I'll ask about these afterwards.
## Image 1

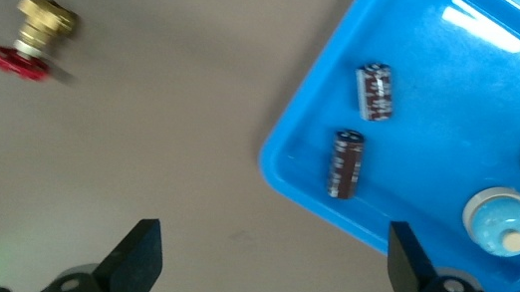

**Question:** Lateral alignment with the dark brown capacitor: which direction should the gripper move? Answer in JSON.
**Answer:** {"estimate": "right"}

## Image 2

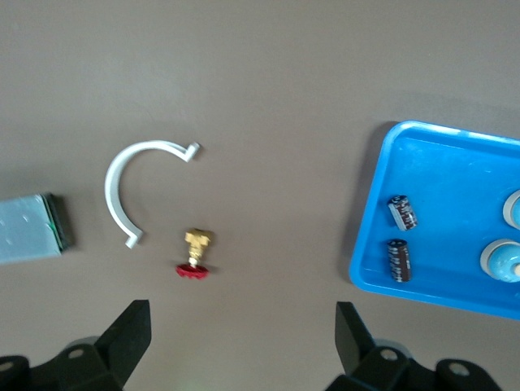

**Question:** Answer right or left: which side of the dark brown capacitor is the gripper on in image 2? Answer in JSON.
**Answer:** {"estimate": "left"}

